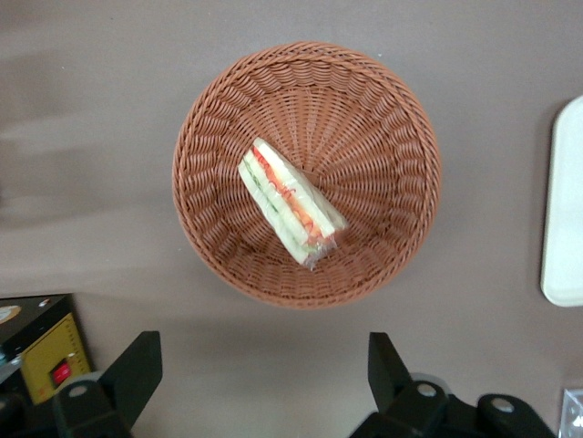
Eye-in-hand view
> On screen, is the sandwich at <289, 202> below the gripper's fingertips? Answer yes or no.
no
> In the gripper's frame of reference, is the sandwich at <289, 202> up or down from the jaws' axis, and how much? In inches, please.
up by 1.7 in
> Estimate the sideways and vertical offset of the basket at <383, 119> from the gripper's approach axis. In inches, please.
right by 4.4 in; up by 5.1 in
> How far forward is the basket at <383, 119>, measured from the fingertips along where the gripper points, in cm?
25.4 cm
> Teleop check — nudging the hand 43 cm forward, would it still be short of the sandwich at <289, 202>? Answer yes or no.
no
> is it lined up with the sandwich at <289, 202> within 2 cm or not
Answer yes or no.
no
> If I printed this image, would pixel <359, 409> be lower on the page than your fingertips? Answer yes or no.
yes
